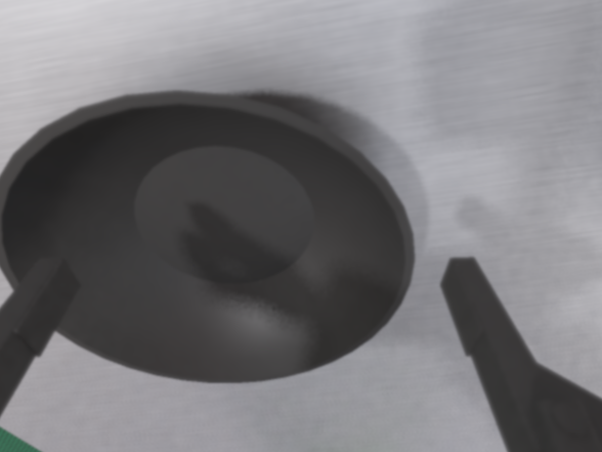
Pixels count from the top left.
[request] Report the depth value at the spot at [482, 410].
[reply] That's 274 mm.
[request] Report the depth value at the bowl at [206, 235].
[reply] That's 148 mm.
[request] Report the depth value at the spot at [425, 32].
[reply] That's 107 mm.
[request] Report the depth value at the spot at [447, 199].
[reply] That's 146 mm.
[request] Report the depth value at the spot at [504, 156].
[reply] That's 134 mm.
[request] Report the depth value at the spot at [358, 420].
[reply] That's 277 mm.
